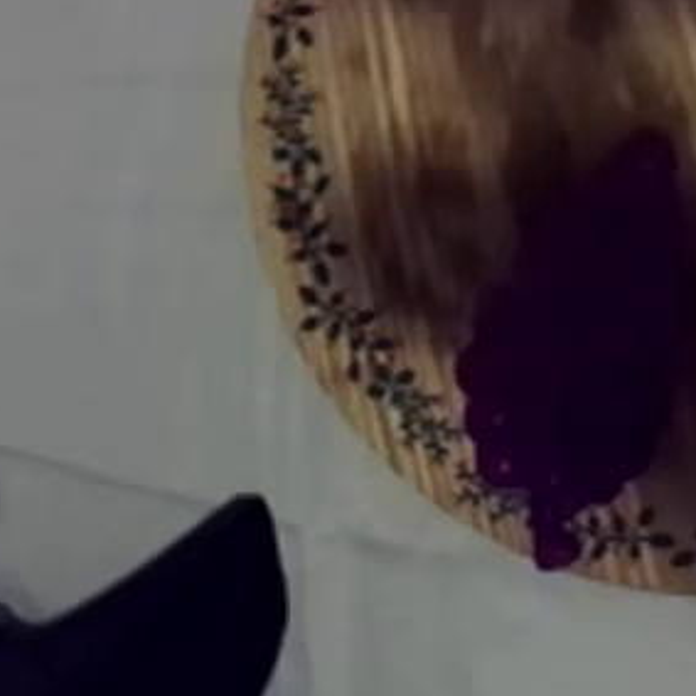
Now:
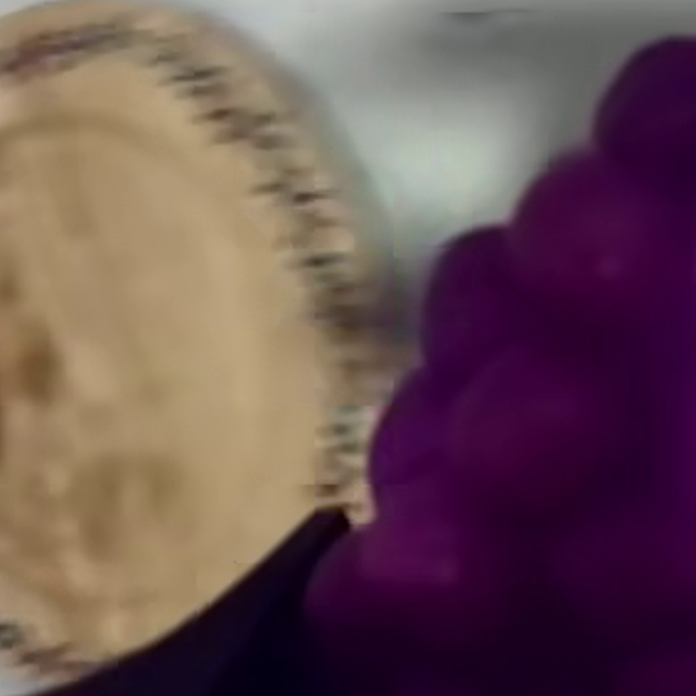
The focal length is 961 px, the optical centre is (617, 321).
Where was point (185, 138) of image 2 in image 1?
out of view
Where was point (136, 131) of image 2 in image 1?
out of view
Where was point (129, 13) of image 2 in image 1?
out of view
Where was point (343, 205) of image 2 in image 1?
out of view
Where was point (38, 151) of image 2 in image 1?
out of view
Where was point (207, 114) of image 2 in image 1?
out of view
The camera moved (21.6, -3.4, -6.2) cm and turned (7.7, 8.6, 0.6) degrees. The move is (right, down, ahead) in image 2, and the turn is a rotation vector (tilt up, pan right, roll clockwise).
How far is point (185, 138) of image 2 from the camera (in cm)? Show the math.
Match in image 1: out of view, so can't triangulate
Estimated depth ≈ 34.1 cm
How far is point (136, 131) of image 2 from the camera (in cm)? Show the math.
Match in image 1: out of view, so can't triangulate
Estimated depth ≈ 34.3 cm
